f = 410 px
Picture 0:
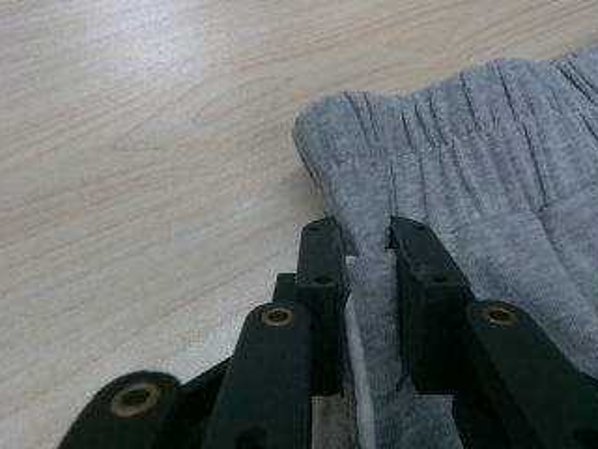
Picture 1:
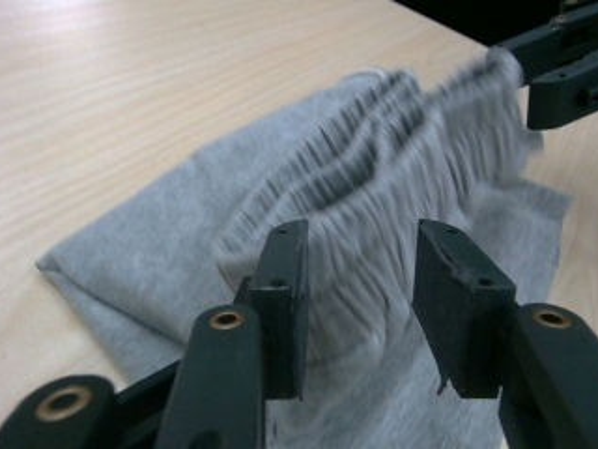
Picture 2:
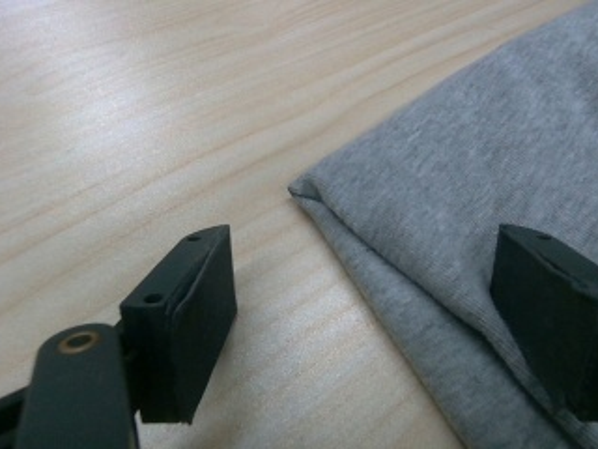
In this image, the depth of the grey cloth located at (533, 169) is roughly 12.0cm.
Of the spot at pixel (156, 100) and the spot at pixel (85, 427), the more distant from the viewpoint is the spot at pixel (156, 100).
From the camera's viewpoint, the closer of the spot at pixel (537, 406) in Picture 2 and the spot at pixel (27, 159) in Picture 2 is the spot at pixel (537, 406) in Picture 2.
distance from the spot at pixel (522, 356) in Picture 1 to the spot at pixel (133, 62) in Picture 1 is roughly 31.8cm
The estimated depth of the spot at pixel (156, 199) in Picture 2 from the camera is 12.8cm.
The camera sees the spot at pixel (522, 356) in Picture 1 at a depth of 6.1cm.
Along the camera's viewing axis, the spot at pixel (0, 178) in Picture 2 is 13.3cm out.
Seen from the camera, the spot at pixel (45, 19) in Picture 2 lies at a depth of 17.7cm.
